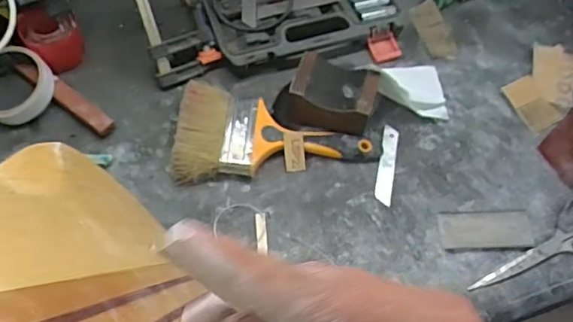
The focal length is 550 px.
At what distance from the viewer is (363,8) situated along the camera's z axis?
2.329 ft

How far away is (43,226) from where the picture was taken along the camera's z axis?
0.26m

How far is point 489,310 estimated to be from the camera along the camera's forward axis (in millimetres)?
564

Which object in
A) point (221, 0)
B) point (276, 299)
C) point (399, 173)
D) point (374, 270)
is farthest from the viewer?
point (221, 0)

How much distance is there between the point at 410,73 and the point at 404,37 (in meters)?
0.06

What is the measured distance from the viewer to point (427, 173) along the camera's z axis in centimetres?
63.5

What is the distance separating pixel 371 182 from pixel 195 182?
20.0 centimetres

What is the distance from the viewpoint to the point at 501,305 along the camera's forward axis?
22.18 inches

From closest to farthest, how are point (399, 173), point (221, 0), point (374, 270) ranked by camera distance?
point (374, 270) < point (399, 173) < point (221, 0)

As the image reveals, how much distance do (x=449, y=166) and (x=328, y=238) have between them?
17.1cm

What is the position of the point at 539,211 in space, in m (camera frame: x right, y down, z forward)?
(0.281, 0.056, 0.609)

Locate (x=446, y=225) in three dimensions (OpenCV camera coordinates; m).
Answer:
(0.174, 0.070, 0.598)

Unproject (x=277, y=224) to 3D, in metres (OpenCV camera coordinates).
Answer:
(-0.009, 0.069, 0.593)

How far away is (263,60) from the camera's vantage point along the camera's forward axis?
2.186ft

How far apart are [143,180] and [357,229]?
242mm

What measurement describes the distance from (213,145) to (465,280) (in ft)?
1.00

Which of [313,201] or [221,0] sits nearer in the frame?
[313,201]

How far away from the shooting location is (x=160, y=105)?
65.3 cm

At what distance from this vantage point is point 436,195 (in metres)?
0.62

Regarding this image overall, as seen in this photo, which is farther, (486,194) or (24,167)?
(486,194)

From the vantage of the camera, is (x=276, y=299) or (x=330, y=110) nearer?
(x=276, y=299)

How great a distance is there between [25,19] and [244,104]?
27.0cm

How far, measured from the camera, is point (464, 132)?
26.13 inches
